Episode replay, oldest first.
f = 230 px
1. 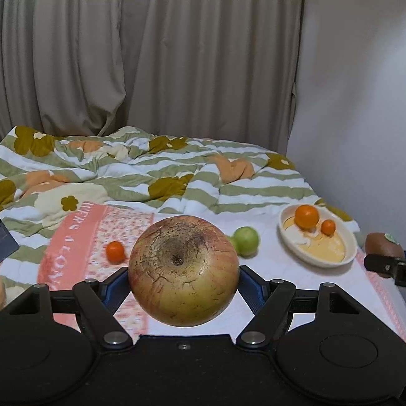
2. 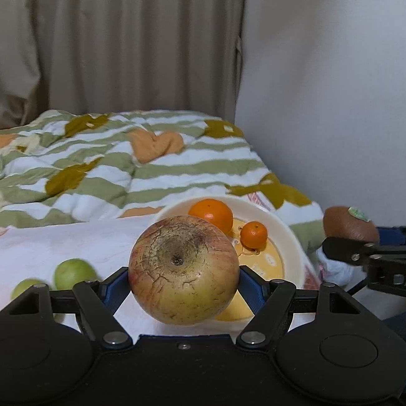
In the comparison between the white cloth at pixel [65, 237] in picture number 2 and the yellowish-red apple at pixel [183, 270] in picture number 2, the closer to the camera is the yellowish-red apple.
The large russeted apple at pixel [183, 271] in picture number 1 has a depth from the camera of 12.1 centimetres.
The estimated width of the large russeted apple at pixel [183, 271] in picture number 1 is 6.4 centimetres.
